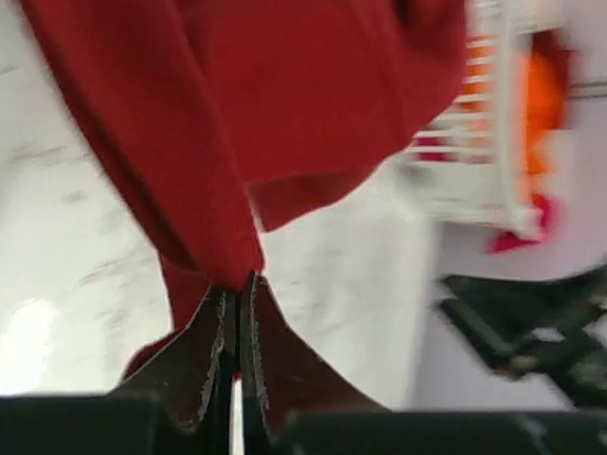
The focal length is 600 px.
- Please report the distance between the lens and the spot at x=272, y=413.
- Roughly 7.1 cm.
- How far is the spot at x=75, y=255 from me, looking through this camera?
- The depth is 36.6 cm.
- Is the spot at x=407, y=214 in front of the spot at x=278, y=323, as seen from the camera? Write 1 for yes and 0 for no.
- 0
